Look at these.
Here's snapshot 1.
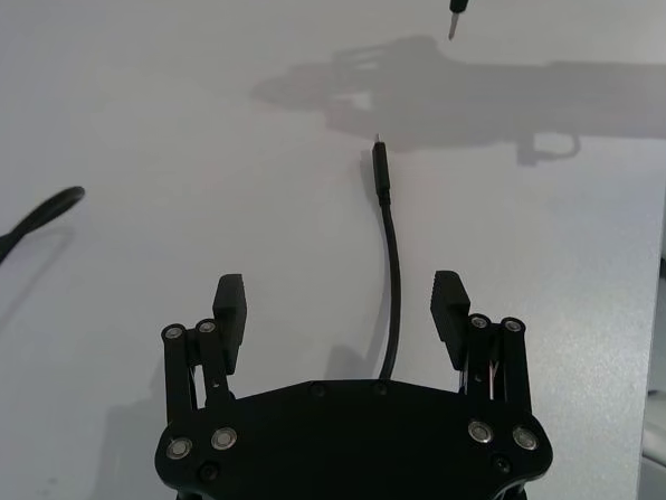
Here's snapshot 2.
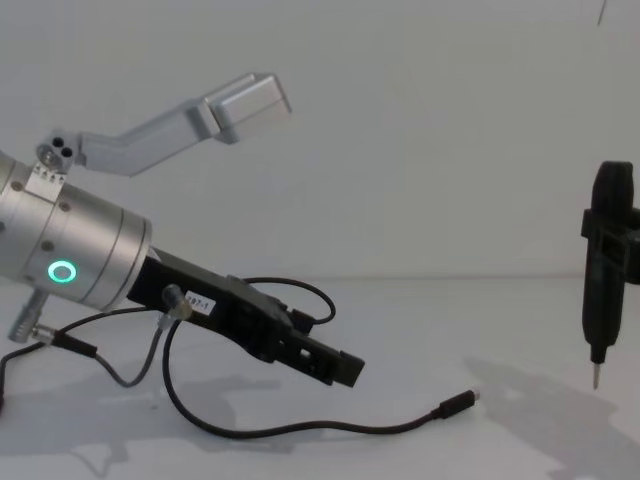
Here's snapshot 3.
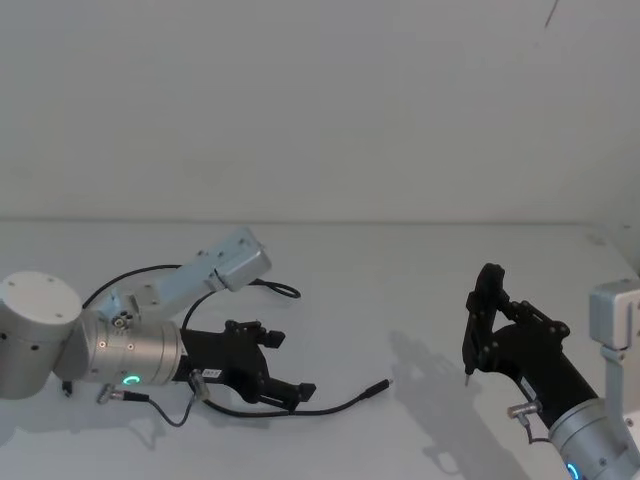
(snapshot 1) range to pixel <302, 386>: 11 cm
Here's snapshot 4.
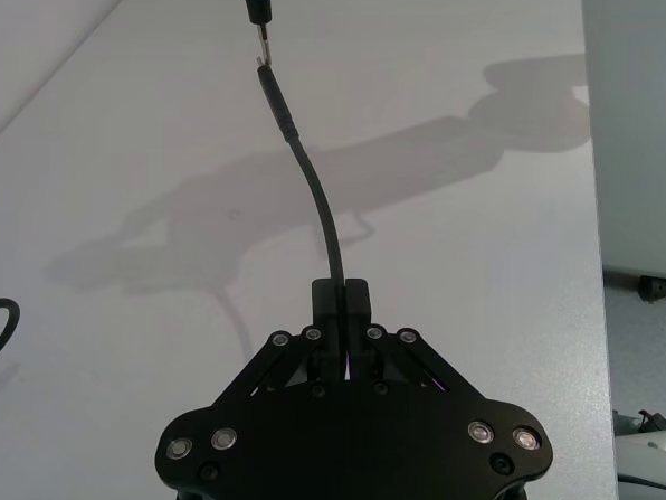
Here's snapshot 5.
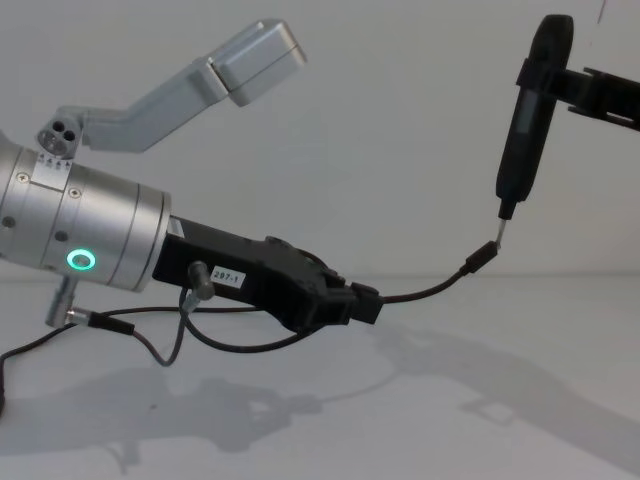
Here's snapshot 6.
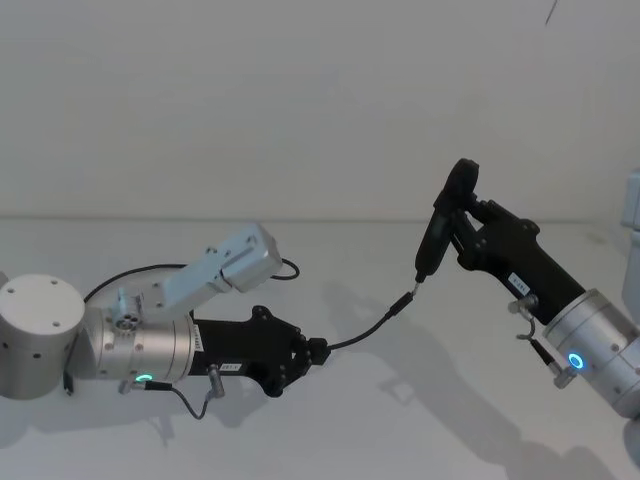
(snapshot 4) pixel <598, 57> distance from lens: 80 cm
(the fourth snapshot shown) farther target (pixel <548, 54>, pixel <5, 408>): pixel <548, 54>
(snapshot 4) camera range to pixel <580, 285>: 27 cm
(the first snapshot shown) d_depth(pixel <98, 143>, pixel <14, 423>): 7 cm
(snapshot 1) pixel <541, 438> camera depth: 10 cm
